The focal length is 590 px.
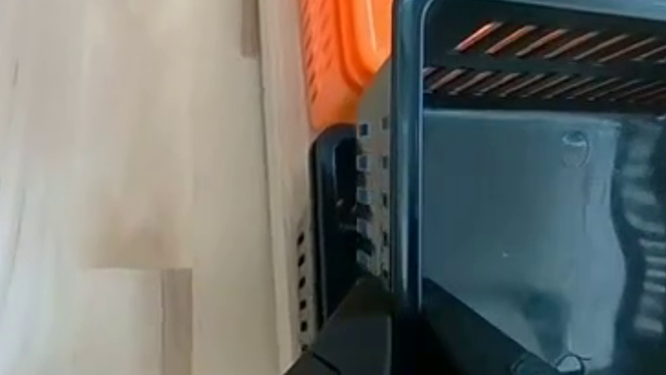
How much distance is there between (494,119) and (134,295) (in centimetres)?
14.4

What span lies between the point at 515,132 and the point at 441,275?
47 mm

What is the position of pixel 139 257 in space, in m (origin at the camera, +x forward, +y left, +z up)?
(0.228, 0.073, -0.027)

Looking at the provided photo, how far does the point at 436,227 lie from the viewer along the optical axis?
164 mm

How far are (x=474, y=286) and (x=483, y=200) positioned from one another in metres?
0.025

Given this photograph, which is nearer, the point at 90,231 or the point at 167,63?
the point at 90,231

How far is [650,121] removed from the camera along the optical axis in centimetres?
18.7

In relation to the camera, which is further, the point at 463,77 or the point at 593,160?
the point at 593,160

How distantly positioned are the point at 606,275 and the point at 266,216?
13.4cm

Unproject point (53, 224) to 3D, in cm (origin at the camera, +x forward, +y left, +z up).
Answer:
(21.9, 10.1, -1.3)

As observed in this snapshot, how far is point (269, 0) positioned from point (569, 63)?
13.5cm

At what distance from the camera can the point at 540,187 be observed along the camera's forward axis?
17.5cm

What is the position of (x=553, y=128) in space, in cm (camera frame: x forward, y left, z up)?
(17.8, -6.6, 1.7)

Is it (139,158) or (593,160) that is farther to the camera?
(139,158)

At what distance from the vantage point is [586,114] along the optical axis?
0.591ft

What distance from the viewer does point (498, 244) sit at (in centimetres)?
17.0

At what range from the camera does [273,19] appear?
0.766 ft

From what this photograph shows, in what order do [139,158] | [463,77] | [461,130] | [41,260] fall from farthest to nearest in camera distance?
[139,158] → [41,260] → [461,130] → [463,77]

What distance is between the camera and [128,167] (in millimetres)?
236

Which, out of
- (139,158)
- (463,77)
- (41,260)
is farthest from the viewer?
(139,158)

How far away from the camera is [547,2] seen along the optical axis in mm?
102

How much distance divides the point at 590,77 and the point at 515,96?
0.070 feet

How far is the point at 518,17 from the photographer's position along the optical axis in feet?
0.353
